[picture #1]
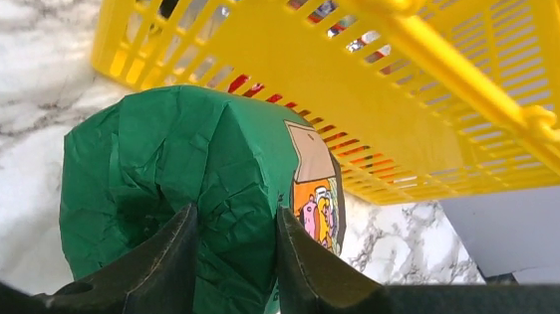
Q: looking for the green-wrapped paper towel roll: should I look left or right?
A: Left
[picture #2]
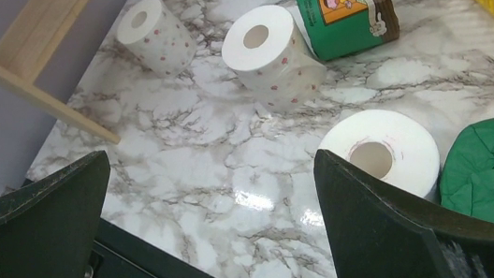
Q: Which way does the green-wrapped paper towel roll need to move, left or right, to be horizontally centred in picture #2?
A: Left
